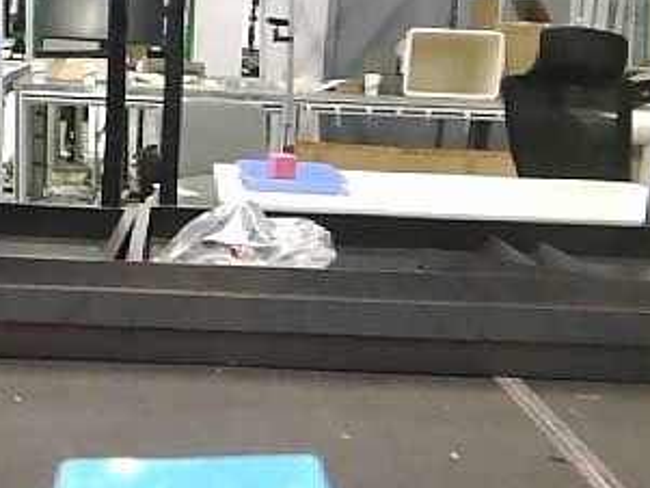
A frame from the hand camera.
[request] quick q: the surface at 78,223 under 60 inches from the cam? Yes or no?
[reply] no
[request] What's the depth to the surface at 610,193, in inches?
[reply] 103 inches
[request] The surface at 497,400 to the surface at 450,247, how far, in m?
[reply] 1.01 meters
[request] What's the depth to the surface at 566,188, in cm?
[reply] 264 centimeters
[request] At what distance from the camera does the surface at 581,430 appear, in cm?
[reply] 101 centimeters
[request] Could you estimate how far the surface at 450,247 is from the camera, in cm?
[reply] 207 centimeters
